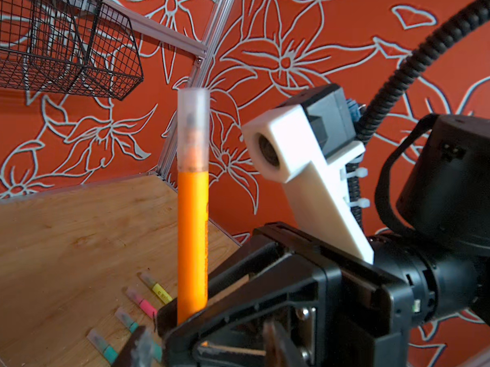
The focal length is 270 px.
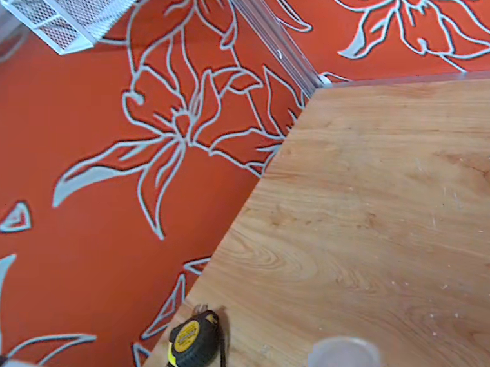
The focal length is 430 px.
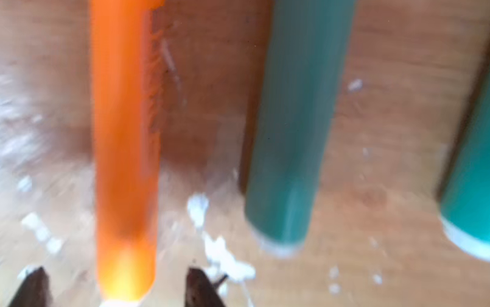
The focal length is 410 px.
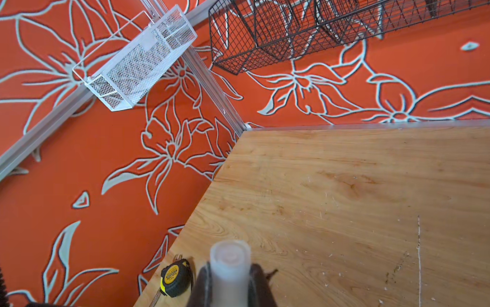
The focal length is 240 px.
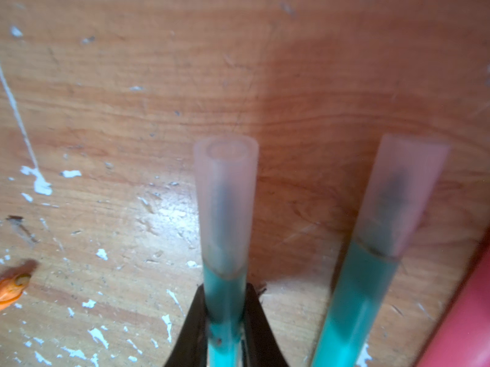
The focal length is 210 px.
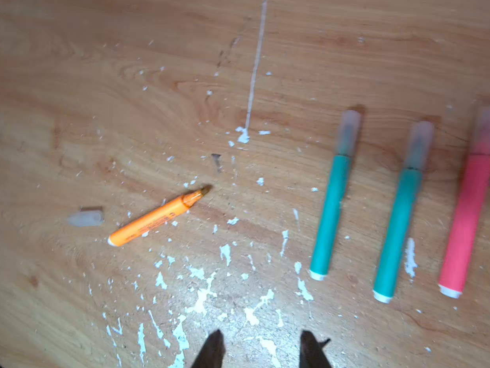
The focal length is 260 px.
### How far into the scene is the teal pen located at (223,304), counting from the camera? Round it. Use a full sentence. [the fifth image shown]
Along the camera's viewing axis, the teal pen located at (223,304) is 3 inches out.

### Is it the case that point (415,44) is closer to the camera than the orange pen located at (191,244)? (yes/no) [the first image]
no

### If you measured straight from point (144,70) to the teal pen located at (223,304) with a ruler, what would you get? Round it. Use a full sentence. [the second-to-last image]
Point (144,70) and the teal pen located at (223,304) are 3 inches apart.

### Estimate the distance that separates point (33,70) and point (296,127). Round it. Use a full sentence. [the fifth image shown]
The distance from point (33,70) to point (296,127) is 4 inches.

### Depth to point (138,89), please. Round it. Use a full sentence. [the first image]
The camera is separated from point (138,89) by 27 inches.

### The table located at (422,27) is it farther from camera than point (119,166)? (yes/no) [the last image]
no

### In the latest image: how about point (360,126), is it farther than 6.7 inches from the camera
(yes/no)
yes

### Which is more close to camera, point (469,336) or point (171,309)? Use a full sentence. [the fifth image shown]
Between point (171,309) and point (469,336), the nearer to the camera turns out to be point (469,336).

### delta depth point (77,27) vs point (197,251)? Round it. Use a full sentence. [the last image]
From the camera, point (77,27) is more distant than point (197,251) by 3 inches.

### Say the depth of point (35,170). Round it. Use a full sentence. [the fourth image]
From the lens, point (35,170) is about 20 inches away.

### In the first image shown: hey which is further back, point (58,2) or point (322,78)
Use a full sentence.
Measured from the camera, the farther of point (58,2) and point (322,78) is point (322,78).

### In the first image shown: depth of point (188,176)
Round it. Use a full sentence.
From the lens, point (188,176) is about 5 inches away.

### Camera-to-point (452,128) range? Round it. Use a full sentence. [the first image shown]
The z-distance from the camera to point (452,128) is 6 inches.

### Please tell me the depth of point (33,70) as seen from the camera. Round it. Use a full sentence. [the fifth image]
The scene depth at point (33,70) is 3 inches.

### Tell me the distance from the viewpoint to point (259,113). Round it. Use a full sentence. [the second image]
Relative to the camera, point (259,113) sits at a depth of 34 inches.

